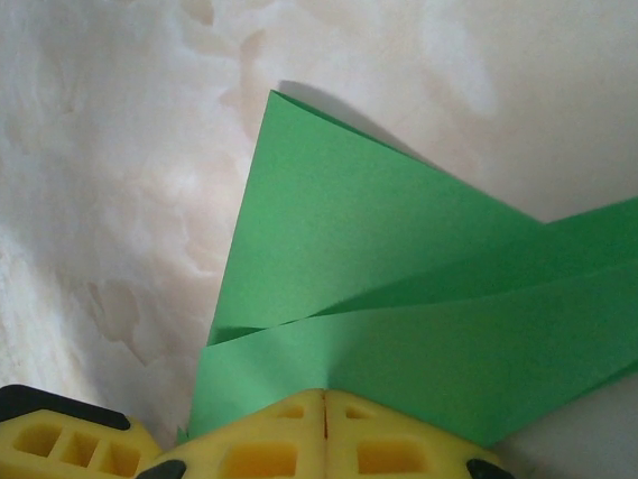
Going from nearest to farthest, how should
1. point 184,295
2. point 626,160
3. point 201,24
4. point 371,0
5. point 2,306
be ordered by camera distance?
point 626,160 < point 371,0 < point 201,24 < point 184,295 < point 2,306

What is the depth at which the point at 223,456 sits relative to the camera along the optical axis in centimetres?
6.6

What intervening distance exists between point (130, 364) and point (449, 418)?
0.411 ft

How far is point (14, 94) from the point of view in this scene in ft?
0.65

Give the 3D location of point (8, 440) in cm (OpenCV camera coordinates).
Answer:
(-8.6, 5.6, 12.0)

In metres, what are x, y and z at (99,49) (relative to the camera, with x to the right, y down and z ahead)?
(-0.070, -0.060, 0.140)

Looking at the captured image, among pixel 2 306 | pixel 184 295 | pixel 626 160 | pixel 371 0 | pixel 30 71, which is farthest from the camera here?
pixel 2 306

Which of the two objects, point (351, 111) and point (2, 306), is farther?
point (2, 306)

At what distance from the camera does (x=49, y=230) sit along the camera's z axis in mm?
195

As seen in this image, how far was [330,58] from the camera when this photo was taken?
81 millimetres

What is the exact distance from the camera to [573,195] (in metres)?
0.06

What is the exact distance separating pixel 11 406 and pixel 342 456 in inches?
4.54

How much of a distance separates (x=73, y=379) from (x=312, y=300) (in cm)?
16.7

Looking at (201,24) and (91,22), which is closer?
(201,24)

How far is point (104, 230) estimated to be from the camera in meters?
0.16

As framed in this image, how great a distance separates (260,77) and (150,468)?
0.07 meters

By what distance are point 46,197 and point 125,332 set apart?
7.8cm

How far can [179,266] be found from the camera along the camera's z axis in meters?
0.13

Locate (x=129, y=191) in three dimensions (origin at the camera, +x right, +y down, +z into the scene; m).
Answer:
(-0.060, -0.015, 0.140)

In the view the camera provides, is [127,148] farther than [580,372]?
Yes

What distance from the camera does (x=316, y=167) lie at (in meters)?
0.09

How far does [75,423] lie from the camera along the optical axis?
0.13 meters

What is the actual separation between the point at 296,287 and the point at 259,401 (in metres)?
0.03
